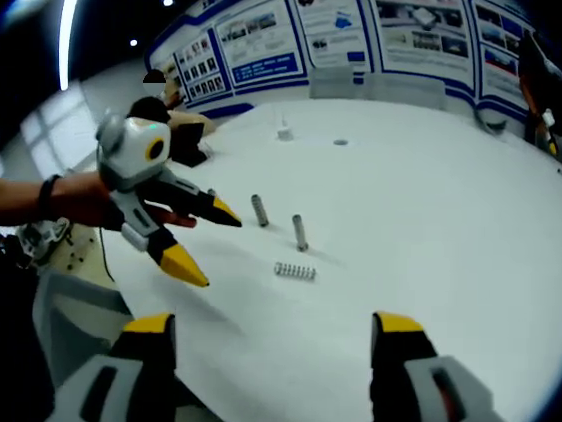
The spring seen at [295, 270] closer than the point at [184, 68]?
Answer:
Yes.
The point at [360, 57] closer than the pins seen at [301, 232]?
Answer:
No.
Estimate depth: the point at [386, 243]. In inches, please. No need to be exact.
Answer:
10 in.
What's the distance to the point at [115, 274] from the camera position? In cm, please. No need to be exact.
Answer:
32 cm.
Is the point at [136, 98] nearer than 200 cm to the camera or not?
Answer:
No.
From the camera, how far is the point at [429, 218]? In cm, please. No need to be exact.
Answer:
28 cm.
